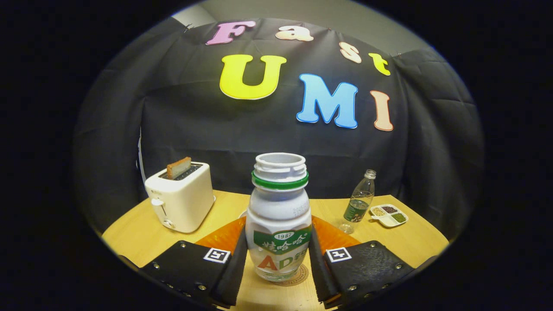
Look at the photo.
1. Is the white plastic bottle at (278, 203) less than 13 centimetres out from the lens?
yes
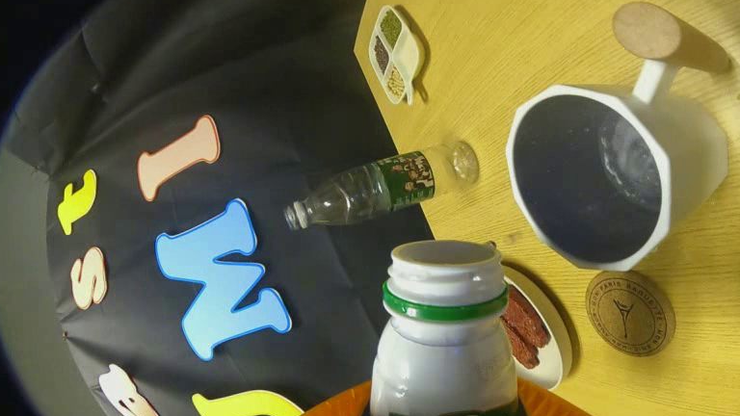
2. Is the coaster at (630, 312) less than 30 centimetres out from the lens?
yes
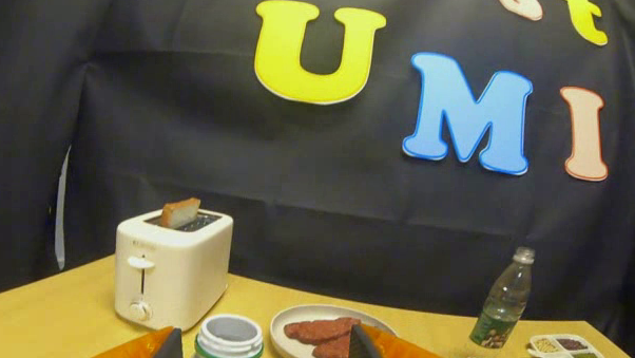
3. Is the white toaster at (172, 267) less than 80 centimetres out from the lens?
yes
